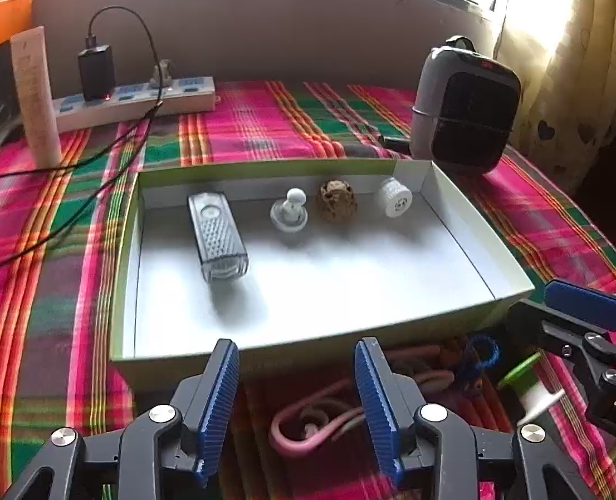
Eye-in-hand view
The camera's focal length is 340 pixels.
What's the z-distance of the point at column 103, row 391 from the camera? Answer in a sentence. From where the picture was taken, the point at column 103, row 391 is about 6 in away.
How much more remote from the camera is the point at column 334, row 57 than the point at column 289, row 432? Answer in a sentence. The offset in depth of the point at column 334, row 57 relative to the point at column 289, row 432 is 17 in.
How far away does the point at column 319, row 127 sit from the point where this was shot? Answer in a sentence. The z-distance from the camera to the point at column 319, row 127 is 15 in.
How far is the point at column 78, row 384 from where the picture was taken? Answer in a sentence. The distance from the camera to the point at column 78, row 384 is 5 in.
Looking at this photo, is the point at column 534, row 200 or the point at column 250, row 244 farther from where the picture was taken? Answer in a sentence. Ranking the point at column 534, row 200 and the point at column 250, row 244 by depth, the farther comes out as the point at column 534, row 200.
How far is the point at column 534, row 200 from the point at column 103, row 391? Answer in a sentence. Taking depth into account, the point at column 534, row 200 and the point at column 103, row 391 are 18 in apart.
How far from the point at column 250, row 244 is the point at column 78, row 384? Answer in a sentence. The Euclidean distance from the point at column 78, row 384 to the point at column 250, row 244 measures 5 in.
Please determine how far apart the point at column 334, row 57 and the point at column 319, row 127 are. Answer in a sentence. As the crow flies, the point at column 334, row 57 to the point at column 319, row 127 is 11 in.
